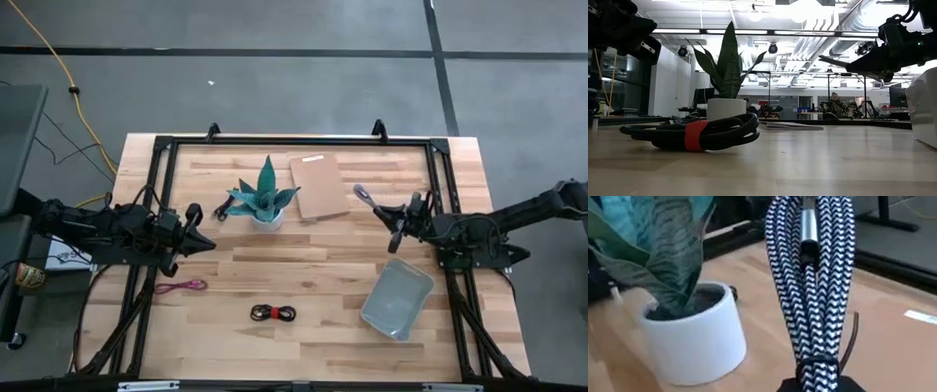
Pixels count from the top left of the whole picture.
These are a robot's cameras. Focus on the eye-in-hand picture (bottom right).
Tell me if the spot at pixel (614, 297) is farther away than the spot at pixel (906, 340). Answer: yes
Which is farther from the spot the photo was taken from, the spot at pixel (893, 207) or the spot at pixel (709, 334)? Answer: The spot at pixel (893, 207) is farther.
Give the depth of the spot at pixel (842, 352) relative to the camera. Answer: Close to 369 mm.
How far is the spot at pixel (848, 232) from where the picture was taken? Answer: About 111 mm from the camera.
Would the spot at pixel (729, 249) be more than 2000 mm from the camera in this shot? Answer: no
